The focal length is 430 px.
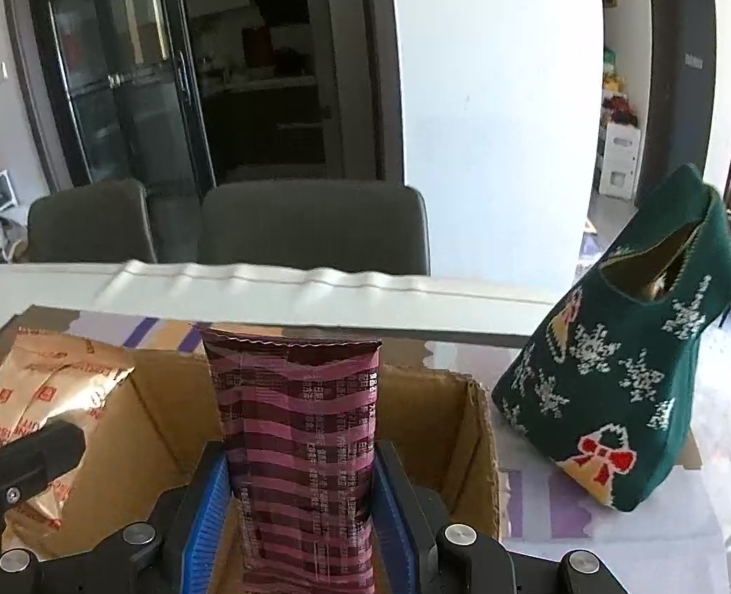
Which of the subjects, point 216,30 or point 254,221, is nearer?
point 254,221

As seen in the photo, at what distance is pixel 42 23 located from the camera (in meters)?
1.169

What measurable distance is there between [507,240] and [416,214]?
2.767 feet

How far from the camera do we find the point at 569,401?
0.946 ft

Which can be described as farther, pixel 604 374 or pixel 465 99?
pixel 465 99

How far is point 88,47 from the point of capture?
4.186 feet

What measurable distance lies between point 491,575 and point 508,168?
131.8cm

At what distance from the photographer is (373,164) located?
1.471m

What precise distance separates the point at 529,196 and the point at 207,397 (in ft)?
4.070

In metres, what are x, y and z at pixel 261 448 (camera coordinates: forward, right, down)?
(0.100, -0.025, 0.037)

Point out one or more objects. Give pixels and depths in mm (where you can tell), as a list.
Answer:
- tan packets (47, 408)
- maroon striped snack packet (302, 471): 99 mm
- open cardboard box (438, 408): 246 mm

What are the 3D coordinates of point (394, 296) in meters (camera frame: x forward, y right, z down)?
(0.578, 0.039, -0.001)

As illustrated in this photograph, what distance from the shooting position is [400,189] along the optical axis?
2.058 ft

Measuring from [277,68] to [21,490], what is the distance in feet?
12.070

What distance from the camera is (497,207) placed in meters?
1.307

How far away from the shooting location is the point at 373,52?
1133 millimetres

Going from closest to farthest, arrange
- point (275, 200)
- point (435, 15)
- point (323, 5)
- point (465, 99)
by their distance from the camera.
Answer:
point (275, 200) < point (435, 15) < point (465, 99) < point (323, 5)

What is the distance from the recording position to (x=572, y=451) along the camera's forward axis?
0.978 ft
